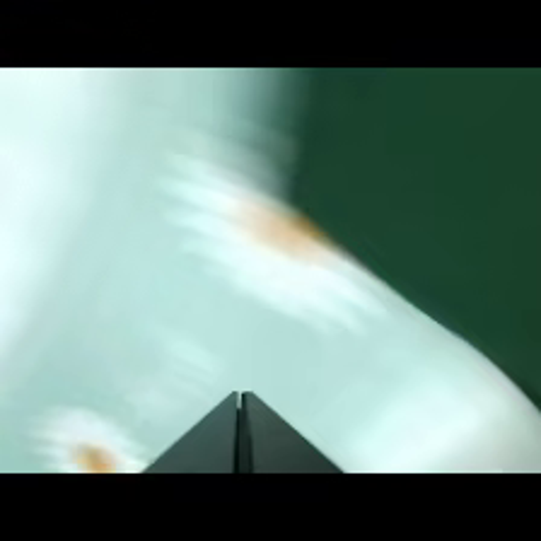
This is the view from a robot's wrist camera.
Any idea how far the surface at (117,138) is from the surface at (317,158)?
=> In the real scene, the surface at (117,138) and the surface at (317,158) are separated by 14.6 cm, point to point.
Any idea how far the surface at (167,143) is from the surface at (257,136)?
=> In the real scene, the surface at (167,143) and the surface at (257,136) are separated by 6.5 cm, point to point.
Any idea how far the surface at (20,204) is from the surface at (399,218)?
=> In the real scene, the surface at (20,204) and the surface at (399,218) are separated by 30.0 cm, point to point.
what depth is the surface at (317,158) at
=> From the lens, the surface at (317,158) is about 36.0 cm away.
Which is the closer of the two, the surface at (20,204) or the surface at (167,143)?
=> Comparing the surface at (20,204) and the surface at (167,143), the smaller distance from the camera belongs to the surface at (167,143).
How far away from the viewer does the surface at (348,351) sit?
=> From where the picture was taken, the surface at (348,351) is about 40.7 cm away.
